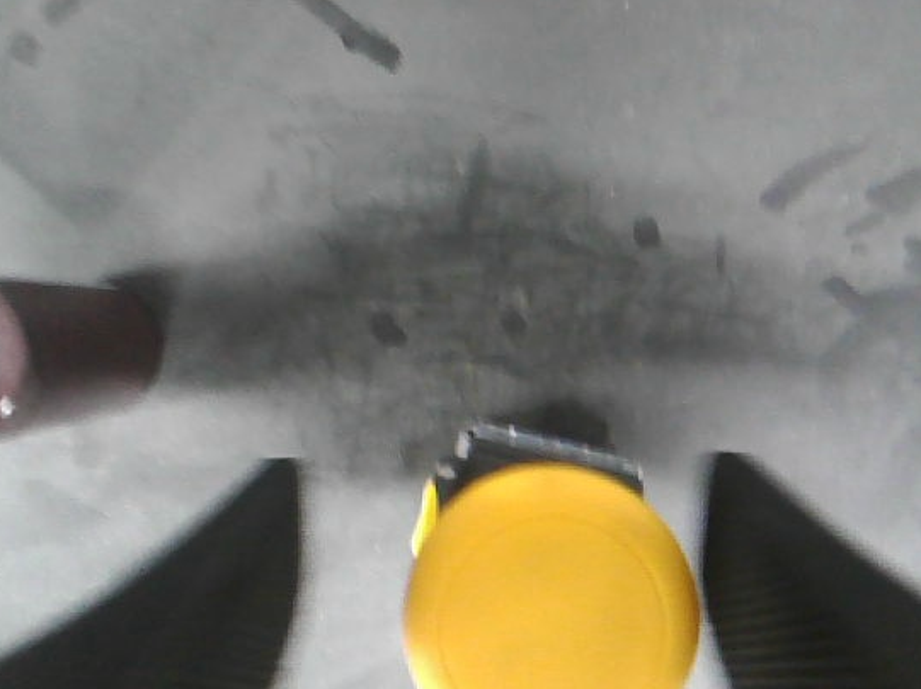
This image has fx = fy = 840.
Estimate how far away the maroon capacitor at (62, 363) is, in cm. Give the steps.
Physical span: about 2.4 cm
Edges: (62, 286), (62, 421)
Span in the image = 421 - 286 = 135 px
Depth = focal length * physical span / span in the image = 840 * 2.4 / 135 = 14.9 cm
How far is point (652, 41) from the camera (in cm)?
18.6
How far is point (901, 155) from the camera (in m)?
0.185
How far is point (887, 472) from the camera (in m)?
0.182
